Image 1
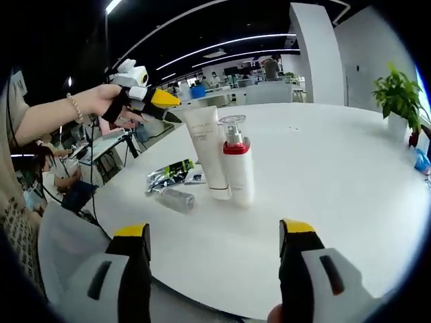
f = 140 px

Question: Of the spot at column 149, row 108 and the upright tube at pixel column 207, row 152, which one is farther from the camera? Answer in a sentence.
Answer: The spot at column 149, row 108 sits farther back.

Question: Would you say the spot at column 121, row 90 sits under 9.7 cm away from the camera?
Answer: No

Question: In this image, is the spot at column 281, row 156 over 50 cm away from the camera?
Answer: No

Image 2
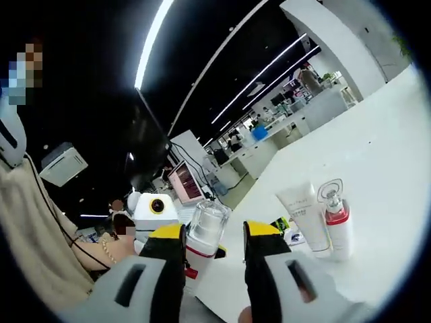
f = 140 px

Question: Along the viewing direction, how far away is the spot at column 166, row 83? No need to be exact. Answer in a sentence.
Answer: That's 243 cm.

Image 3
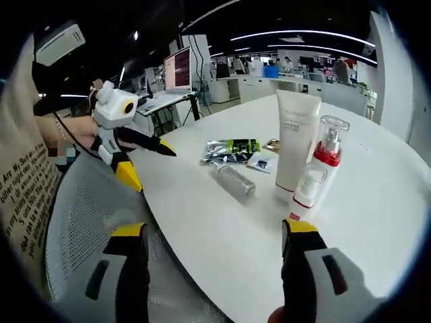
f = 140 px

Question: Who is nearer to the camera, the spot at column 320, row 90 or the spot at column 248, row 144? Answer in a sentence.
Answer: That's the spot at column 248, row 144.

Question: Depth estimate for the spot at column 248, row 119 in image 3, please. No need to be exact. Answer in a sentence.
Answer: The depth is 57 cm.

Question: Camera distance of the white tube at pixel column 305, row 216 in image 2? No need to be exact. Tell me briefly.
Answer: Looks like 17 cm.

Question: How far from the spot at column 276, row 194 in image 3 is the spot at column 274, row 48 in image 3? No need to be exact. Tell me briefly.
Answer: Best guess: 570 cm.

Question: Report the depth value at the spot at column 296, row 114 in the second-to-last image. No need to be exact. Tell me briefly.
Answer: 237 cm or so.

